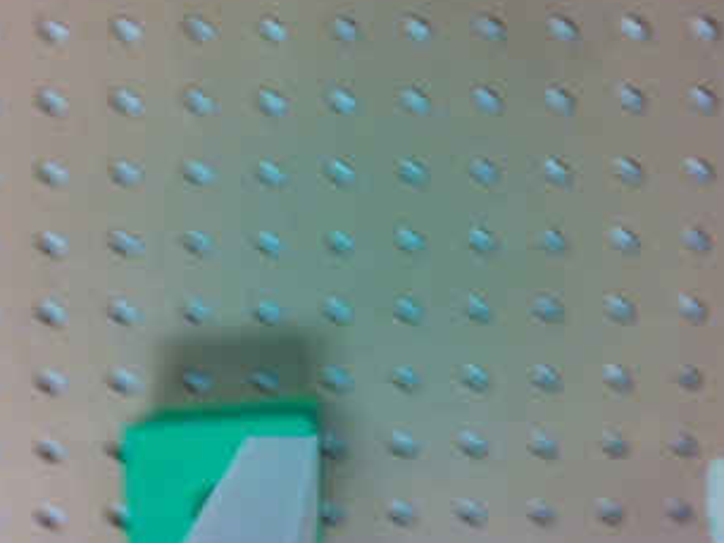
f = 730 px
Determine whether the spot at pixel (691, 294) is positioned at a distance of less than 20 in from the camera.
Yes
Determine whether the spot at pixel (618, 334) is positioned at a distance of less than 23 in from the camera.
Yes
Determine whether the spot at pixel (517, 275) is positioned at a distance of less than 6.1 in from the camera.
No
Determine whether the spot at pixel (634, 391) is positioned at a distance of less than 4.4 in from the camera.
No
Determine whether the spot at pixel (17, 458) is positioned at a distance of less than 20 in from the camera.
Yes
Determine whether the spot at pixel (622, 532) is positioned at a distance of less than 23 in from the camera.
Yes
